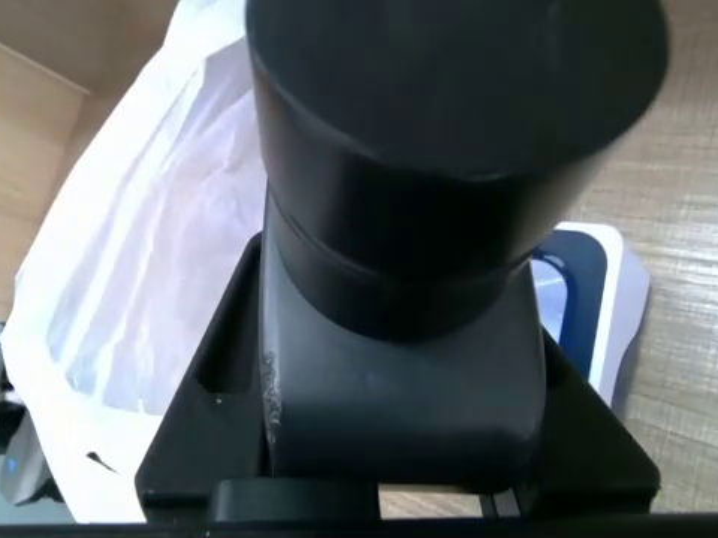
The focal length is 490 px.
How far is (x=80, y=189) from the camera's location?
0.317 m

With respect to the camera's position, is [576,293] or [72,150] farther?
[72,150]

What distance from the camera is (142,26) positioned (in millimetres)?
601

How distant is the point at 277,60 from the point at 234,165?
14.53 inches

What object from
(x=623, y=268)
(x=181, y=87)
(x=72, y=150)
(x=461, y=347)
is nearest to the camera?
(x=461, y=347)

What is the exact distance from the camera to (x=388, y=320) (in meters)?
0.066

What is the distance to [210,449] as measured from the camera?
0.072 metres

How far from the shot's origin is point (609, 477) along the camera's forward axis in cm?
7.4

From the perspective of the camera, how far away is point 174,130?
34.7cm

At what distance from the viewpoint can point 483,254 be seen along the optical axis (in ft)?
0.175

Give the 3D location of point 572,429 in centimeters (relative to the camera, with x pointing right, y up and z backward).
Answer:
(3.4, -2.6, -8.1)

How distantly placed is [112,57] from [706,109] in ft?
2.212

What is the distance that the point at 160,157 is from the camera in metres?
0.351

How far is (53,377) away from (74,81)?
1.611ft

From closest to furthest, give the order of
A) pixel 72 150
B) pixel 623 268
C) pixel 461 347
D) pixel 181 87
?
1. pixel 461 347
2. pixel 623 268
3. pixel 181 87
4. pixel 72 150

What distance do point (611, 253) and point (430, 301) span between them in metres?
0.132

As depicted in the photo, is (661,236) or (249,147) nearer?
(661,236)

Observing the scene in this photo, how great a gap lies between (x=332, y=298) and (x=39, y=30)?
730 mm

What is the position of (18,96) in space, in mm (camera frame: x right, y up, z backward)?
(-440, 224, -591)

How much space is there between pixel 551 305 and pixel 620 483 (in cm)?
10.8

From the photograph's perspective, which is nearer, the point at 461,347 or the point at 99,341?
the point at 461,347

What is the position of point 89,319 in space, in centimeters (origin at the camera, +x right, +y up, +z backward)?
(-19.6, -3.7, -33.8)

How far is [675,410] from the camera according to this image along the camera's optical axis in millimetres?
204
